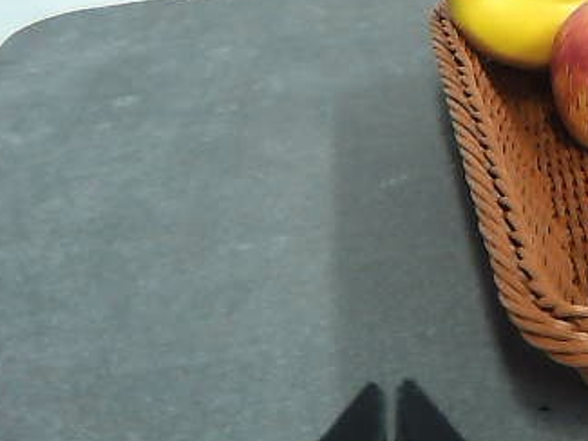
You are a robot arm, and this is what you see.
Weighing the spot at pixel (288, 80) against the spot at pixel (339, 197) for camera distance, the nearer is the spot at pixel (339, 197).
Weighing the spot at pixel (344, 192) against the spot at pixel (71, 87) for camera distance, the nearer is the spot at pixel (344, 192).
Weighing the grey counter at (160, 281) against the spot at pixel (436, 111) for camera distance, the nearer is the grey counter at (160, 281).
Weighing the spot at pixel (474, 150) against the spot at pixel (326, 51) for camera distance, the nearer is the spot at pixel (474, 150).
